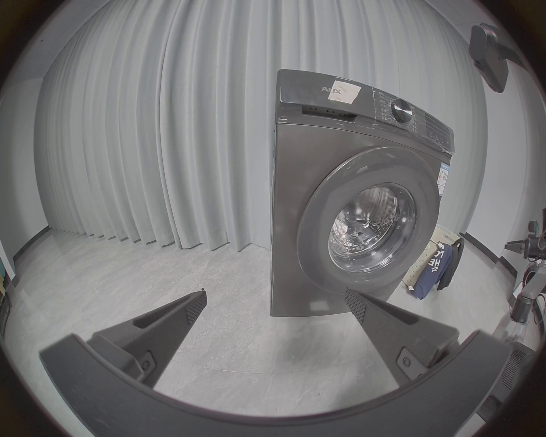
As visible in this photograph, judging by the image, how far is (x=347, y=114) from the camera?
0.823ft

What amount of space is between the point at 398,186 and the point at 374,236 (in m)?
0.255

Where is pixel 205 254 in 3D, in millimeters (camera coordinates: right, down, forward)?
(-466, 253, 957)

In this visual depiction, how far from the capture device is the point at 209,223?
0.915m

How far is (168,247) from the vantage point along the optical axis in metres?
0.997

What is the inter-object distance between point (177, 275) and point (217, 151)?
0.770 m

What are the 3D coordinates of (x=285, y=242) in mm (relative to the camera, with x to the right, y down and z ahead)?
(35, 65, 397)

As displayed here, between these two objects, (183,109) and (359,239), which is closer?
(359,239)

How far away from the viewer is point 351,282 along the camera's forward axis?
437mm

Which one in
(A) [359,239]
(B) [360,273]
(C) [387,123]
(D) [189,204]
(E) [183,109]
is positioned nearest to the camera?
(C) [387,123]

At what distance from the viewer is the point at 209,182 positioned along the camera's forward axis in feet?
2.716

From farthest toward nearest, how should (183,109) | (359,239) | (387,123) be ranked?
(183,109)
(359,239)
(387,123)

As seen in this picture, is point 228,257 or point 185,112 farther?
point 228,257

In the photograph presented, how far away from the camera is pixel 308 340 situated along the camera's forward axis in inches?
19.35

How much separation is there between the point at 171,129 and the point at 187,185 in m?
0.357

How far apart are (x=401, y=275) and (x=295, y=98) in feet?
2.431

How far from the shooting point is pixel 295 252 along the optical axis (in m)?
0.410

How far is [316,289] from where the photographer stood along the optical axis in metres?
0.487

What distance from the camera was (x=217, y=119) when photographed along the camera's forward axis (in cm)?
68.7

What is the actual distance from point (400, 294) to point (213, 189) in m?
1.301

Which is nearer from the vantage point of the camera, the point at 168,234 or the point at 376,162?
the point at 376,162

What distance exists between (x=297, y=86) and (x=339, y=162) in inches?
7.32

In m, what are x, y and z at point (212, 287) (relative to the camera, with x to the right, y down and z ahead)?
(-0.325, 0.374, 0.722)
